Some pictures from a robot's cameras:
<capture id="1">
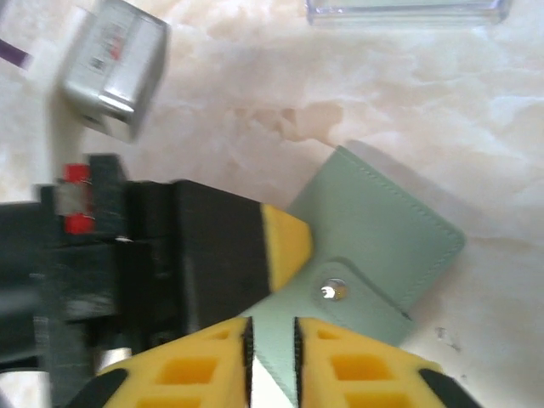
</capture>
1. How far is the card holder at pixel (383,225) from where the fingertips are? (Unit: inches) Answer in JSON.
{"estimate_in": 3.2}
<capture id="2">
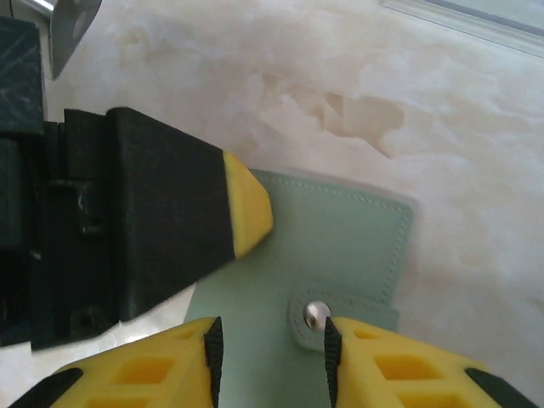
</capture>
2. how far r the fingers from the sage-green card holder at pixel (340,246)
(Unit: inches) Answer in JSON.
{"estimate_in": 2.4}
